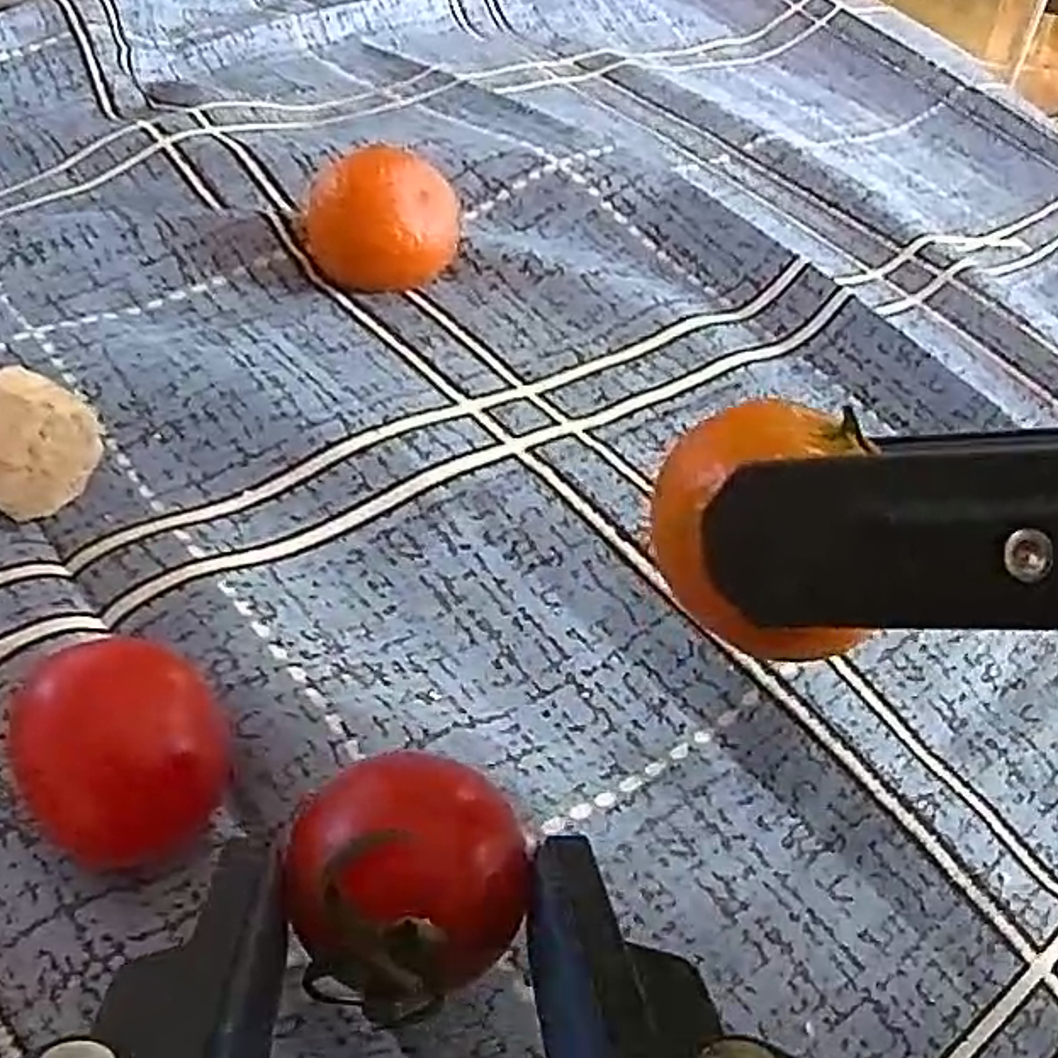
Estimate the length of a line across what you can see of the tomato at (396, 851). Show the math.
Actual size ≈ 2.9 cm
Edges: (366, 759), (446, 999)
Apparent size = sqrt((446 - 366)^2 + (999 - 759)^2) = 253 px
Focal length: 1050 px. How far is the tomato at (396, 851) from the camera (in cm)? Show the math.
Distance from the camera = focal length * actual size / apparent size = 1050 * 2.9 / 253 = 12.0 cm
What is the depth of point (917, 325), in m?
0.26
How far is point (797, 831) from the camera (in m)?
0.16
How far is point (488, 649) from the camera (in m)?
0.18
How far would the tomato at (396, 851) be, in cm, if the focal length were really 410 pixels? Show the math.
Distance from the camera = focal length * actual size / apparent size = 410 * 2.9 / 253 = 4.7 cm
